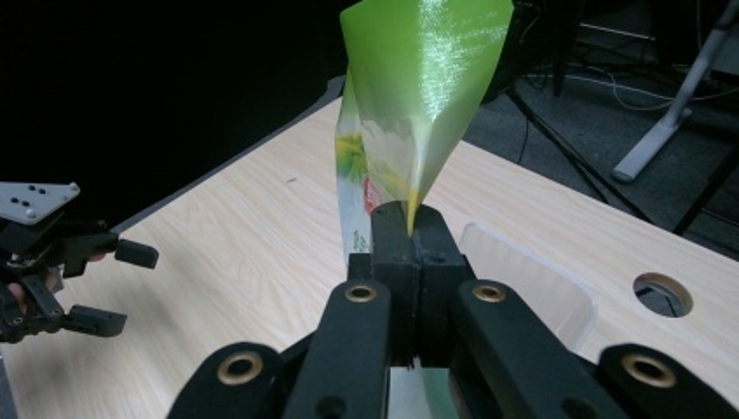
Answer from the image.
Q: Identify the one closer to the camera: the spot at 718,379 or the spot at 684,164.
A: the spot at 718,379
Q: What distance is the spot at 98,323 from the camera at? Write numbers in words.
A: one foot
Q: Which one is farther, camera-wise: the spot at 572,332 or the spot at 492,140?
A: the spot at 492,140
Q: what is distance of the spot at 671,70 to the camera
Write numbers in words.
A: five feet
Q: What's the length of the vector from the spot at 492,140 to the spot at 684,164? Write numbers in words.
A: two feet
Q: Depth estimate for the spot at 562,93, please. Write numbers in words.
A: five feet
